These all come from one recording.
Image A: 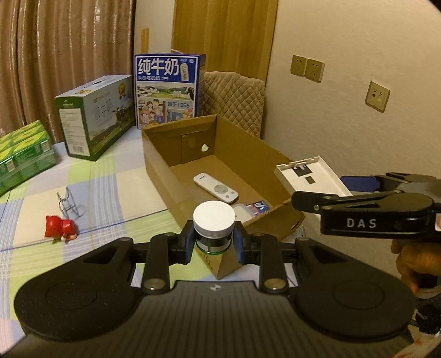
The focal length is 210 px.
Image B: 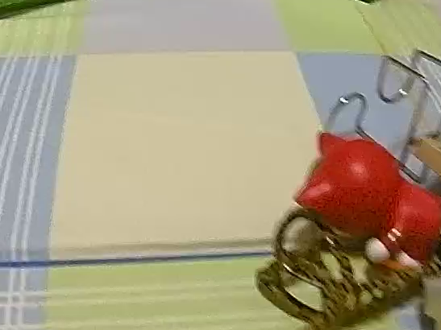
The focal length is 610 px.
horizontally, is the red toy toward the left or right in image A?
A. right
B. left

B. left

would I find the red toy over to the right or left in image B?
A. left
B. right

B. right

